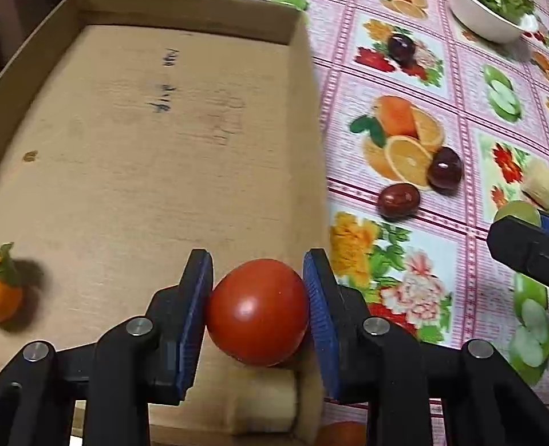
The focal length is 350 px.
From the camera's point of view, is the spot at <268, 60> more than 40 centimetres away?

No

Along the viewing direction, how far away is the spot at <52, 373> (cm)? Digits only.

6.4

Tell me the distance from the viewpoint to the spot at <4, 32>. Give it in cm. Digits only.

91.3

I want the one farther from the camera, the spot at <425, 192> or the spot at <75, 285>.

spot at <425, 192>

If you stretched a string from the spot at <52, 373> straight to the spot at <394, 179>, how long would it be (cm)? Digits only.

22.1

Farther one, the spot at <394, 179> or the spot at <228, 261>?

spot at <394, 179>

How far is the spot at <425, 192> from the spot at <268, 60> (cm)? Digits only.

15.8

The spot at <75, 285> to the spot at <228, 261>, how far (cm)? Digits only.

8.2

